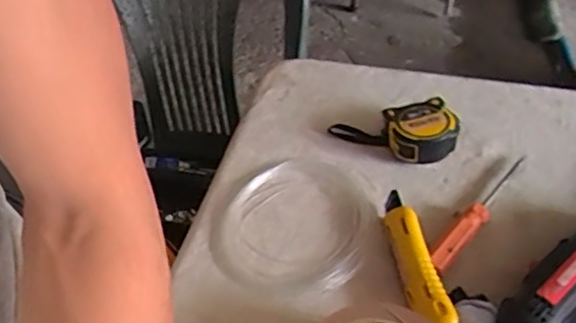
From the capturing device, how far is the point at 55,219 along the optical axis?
0.277 meters

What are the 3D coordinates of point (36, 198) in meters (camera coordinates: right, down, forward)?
(-0.113, 0.017, 0.274)

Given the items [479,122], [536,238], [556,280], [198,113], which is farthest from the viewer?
[198,113]

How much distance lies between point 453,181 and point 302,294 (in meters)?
0.201

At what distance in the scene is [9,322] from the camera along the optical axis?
1.173 ft

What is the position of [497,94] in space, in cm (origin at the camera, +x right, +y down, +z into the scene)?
(23.1, -7.4, 67.3)

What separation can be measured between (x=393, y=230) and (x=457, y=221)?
2.31 inches

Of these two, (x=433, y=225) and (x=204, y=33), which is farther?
(x=204, y=33)

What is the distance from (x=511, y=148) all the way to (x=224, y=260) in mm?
322

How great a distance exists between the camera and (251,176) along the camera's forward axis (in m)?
0.622

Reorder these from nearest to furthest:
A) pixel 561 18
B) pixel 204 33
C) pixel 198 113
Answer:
pixel 204 33 < pixel 198 113 < pixel 561 18

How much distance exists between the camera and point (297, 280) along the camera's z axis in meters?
0.540

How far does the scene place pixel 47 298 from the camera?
0.284 metres

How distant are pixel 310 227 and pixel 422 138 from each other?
0.470 feet

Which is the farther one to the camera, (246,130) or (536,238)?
(246,130)

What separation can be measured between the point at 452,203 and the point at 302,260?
159 millimetres

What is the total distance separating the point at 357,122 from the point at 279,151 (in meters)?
0.093

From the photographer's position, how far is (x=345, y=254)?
1.818 feet

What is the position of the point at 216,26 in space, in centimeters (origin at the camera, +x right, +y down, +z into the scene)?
(-12.1, -22.7, 102.5)

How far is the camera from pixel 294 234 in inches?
22.85

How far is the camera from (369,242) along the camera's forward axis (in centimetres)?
56.8

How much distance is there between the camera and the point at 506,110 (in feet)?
2.141
